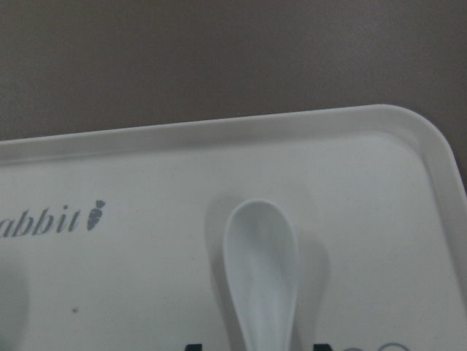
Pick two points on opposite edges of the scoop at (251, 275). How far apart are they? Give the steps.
Real size ≈ 3.5 cm
Opposite edges: (226, 275), (298, 275)
Size in the image = 298 - 226 = 72 px
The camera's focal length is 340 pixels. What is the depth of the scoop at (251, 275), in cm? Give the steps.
Distance = focal length · real size / size in the image = 340 · 3.5 / 72 = 16.5 cm
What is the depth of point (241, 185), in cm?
19.0
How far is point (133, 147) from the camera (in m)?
0.198
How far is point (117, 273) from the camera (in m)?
0.177
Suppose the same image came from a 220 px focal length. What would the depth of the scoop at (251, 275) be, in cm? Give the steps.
Distance = focal length · real size / size in the image = 220 · 3.5 / 72 = 10.7 cm
